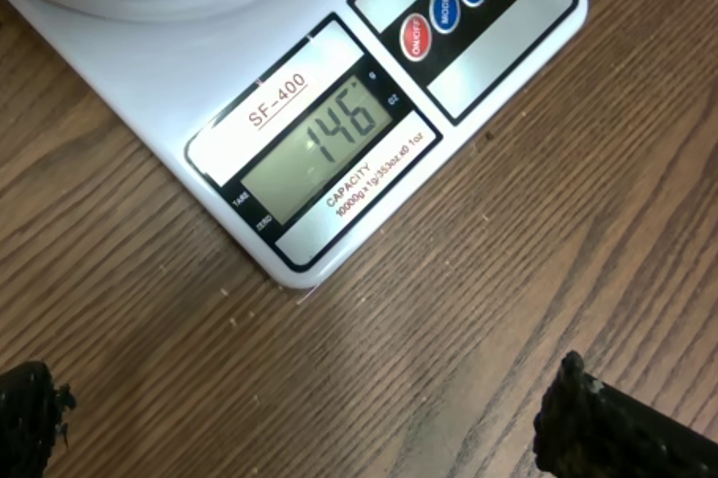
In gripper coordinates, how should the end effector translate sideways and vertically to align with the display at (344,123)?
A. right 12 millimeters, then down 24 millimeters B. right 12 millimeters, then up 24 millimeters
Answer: B
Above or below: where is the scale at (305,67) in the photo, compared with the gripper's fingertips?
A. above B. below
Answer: A
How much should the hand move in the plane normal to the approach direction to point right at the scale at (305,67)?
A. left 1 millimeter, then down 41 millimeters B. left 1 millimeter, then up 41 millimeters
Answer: B
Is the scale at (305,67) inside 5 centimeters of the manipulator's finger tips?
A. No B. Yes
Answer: A
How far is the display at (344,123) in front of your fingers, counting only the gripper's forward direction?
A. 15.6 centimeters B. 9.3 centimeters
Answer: B
